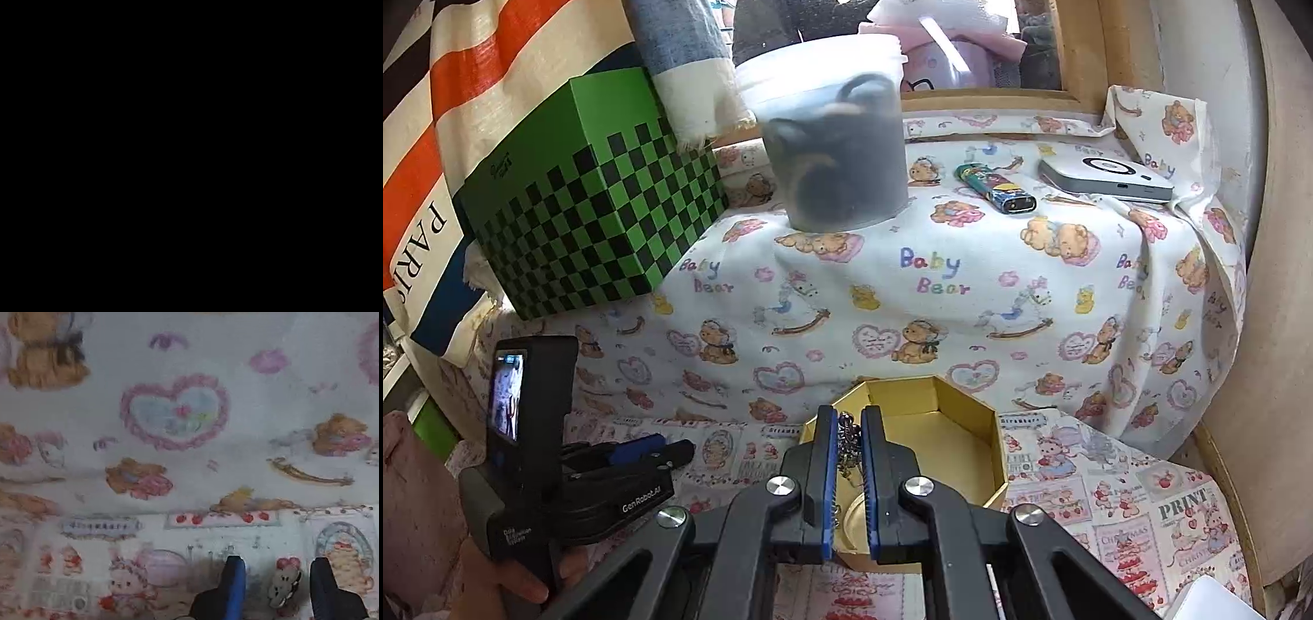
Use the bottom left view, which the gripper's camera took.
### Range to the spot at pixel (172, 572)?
13.2 centimetres

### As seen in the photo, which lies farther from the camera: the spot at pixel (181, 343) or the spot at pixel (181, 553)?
The spot at pixel (181, 553)

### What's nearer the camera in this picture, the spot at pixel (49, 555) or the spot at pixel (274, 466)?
The spot at pixel (274, 466)

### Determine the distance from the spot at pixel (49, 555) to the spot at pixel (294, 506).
12.6 centimetres

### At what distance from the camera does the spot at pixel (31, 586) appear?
13.5 centimetres

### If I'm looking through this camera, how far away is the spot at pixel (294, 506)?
14.3 centimetres

